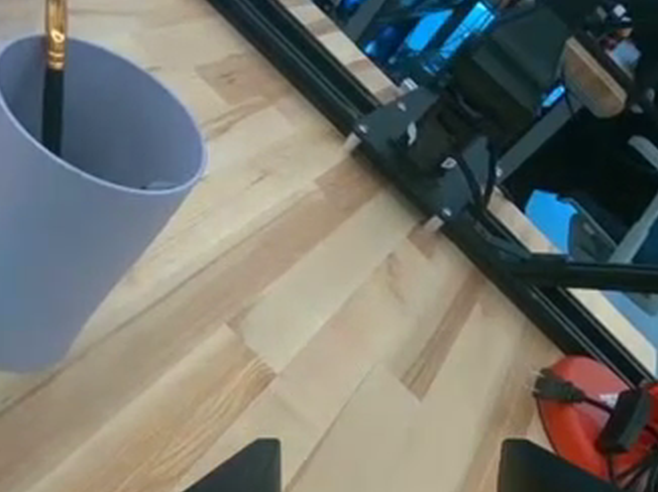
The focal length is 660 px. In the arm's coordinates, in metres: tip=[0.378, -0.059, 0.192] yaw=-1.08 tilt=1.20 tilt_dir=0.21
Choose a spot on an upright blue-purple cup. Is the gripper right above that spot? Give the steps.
Upright blue-purple cup: at (67, 198)
Going straight down, the gripper lands: below the picture
Offset right in the picture ~ -0.066 m
Offset up in the picture ~ 0.120 m
Picture right, in the arm's axes = (cos(yaw), sin(yaw)) = (cos(-1.08), sin(-1.08)) = (0.471, -0.882)
Picture up, in the arm's axes = (-sin(yaw), cos(yaw)) = (0.882, 0.471)
Move = offset right * picture right + offset up * picture up = -0.066 * (0.471, -0.882) + 0.120 * (0.882, 0.471) = (0.075, 0.115) m
Target = tip + move = (0.378, -0.059) + (0.075, 0.115) = (0.453, 0.056) m
Length of the move = sqrt(0.075**2 + 0.115**2) = 0.137 m
Lined up (within 0.02 m)? 0.137 >= 0.02, so no
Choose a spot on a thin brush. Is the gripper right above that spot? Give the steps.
Thin brush: at (55, 67)
Going straight down, the gripper lands: below the picture
Offset right in the picture ~ -0.090 m
Offset up in the picture ~ 0.175 m
Picture right, in the arm's axes = (cos(yaw), sin(yaw)) = (cos(-1.08), sin(-1.08)) = (0.471, -0.882)
Picture up, in the arm's axes = (-sin(yaw), cos(yaw)) = (0.882, 0.471)
Move = offset right * picture right + offset up * picture up = -0.090 * (0.471, -0.882) + 0.175 * (0.882, 0.471) = (0.112, 0.162) m
Target = tip + move = (0.378, -0.059) + (0.112, 0.162) = (0.490, 0.103) m
Length of the move = sqrt(0.112**2 + 0.162**2) = 0.197 m
Lined up (within 0.02 m)? 0.197 >= 0.02, so no
